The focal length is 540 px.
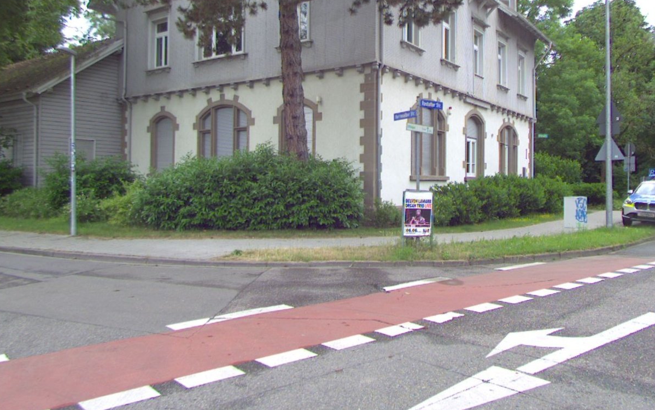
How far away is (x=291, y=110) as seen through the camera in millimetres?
14493

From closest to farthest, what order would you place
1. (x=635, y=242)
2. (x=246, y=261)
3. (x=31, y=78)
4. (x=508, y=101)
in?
(x=246, y=261)
(x=635, y=242)
(x=31, y=78)
(x=508, y=101)

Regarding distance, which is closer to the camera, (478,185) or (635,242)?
(635,242)

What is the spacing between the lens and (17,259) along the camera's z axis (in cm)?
1069

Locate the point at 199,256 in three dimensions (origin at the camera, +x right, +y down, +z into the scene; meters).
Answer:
(-2.43, 0.93, 10.46)

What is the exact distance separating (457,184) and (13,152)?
58.5 ft

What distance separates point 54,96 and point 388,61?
45.2 feet

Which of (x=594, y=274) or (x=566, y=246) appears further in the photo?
(x=566, y=246)

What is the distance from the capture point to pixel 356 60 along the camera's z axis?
53.3 feet

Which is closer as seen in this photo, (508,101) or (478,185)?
(478,185)

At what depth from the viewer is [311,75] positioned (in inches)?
690

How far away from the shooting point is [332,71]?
16983 millimetres

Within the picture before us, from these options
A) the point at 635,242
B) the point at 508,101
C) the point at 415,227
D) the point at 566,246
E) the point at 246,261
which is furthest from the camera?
the point at 508,101

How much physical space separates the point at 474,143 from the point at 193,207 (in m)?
14.2

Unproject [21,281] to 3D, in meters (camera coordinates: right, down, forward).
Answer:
(-4.75, 1.12, 8.57)

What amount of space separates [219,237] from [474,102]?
13818mm

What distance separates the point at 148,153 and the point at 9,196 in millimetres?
5679

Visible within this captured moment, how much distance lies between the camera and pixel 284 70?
565 inches

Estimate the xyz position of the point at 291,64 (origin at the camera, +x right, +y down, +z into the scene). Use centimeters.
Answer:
(-97, -361, 1432)

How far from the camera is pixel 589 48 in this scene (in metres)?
43.1

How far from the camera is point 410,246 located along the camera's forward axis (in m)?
10.5

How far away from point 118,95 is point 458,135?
14.7 m

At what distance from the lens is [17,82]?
2323cm
